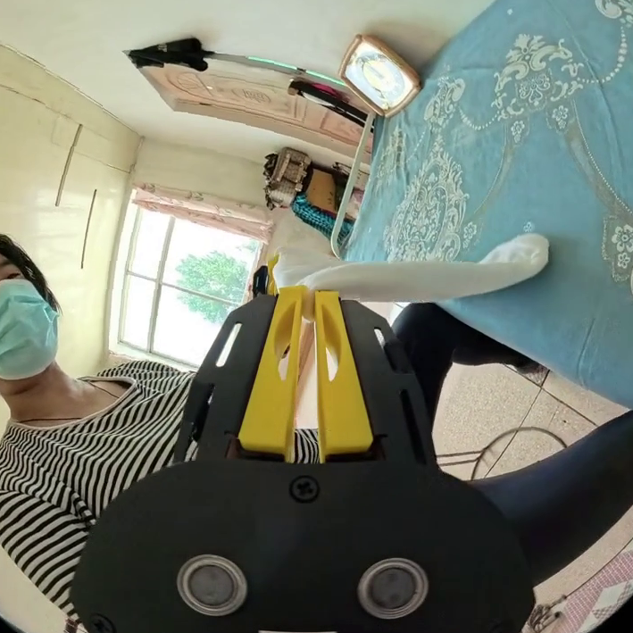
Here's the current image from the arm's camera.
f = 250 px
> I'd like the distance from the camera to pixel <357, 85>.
Its depth is about 1.192 m.
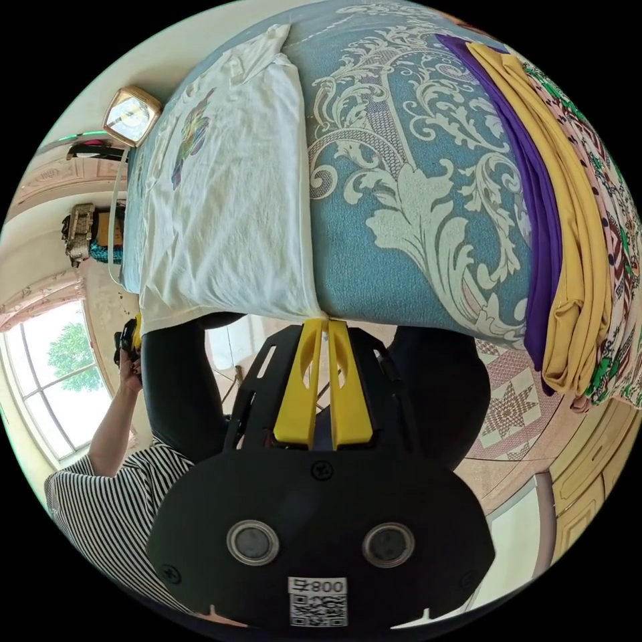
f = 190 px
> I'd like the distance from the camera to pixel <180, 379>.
Its depth is about 0.413 m.
